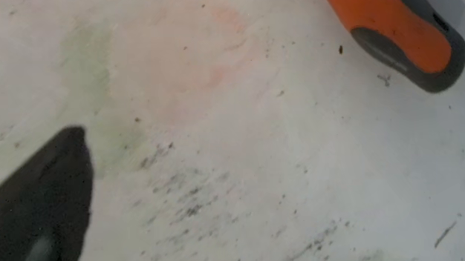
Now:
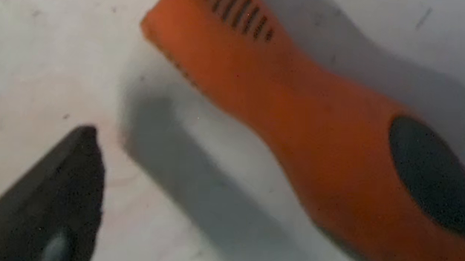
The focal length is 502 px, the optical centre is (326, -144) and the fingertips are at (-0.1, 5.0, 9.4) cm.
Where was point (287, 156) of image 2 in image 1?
out of view
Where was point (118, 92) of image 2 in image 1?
out of view
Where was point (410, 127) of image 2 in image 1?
out of view
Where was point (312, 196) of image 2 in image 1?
[352, 14]
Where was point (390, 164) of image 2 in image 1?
out of view
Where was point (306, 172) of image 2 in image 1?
[348, 1]
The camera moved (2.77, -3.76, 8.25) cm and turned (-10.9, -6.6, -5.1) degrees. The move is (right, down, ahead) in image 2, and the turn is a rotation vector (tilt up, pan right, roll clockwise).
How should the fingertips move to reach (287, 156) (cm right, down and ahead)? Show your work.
Match in image 1: out of view, so can't triangulate
Estimated depth ~ 8.8 cm
Right of the camera ~ -0.7 cm
Down from the camera ~ 5.0 cm
Offset = (right, down, depth) - fingertips = (-0.7, 5.0, 8.8) - (-0.1, 5.0, 9.4) = (-0.6, 0.0, -0.6) cm
If I closed now, would that point be between the fingertips? yes
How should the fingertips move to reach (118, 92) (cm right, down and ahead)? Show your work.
Match in image 1: out of view, so can't triangulate
Estimated depth ~ 10.0 cm
Right of the camera ~ -4.2 cm
Down from the camera ~ 4.4 cm
Offset = (right, down, depth) - fingertips = (-4.2, 4.4, 10.0) - (-0.1, 5.0, 9.4) = (-4.1, -0.6, 0.6) cm
If I closed now, would that point be between the fingertips? maybe
